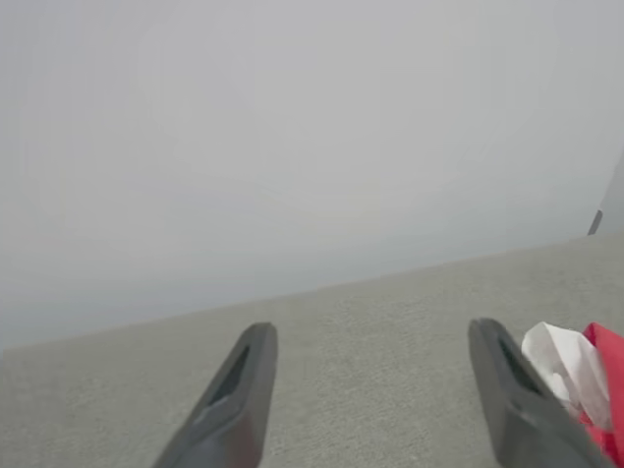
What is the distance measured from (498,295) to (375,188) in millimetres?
196

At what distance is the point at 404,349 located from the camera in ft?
1.182

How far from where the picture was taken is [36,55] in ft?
1.278

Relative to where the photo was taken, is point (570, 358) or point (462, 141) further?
point (462, 141)

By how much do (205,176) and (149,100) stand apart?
8.3cm

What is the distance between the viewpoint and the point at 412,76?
1.617 feet

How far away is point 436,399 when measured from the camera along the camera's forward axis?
0.317 metres

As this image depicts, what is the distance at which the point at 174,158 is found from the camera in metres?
0.462

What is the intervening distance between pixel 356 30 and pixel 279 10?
0.073m

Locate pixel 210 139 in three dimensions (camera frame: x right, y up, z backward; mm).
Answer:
(-91, 86, -464)

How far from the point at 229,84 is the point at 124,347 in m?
0.237

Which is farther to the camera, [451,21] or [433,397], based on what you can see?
[451,21]

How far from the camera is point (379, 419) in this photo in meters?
0.306

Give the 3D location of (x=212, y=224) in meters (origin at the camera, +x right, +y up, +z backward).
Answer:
(-0.099, 0.008, -0.508)

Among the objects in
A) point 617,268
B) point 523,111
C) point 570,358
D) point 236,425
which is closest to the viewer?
point 236,425

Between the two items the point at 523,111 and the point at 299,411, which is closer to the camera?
the point at 299,411

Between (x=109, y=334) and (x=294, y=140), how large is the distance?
0.241 metres

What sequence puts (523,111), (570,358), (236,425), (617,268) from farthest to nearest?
(523,111)
(617,268)
(570,358)
(236,425)

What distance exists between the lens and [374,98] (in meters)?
0.493

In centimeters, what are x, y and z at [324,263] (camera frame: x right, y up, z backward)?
(1.6, -3.7, -57.8)

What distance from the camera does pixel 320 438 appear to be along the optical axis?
299 millimetres

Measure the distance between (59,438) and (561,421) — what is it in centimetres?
33.1

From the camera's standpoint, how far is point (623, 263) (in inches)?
18.17
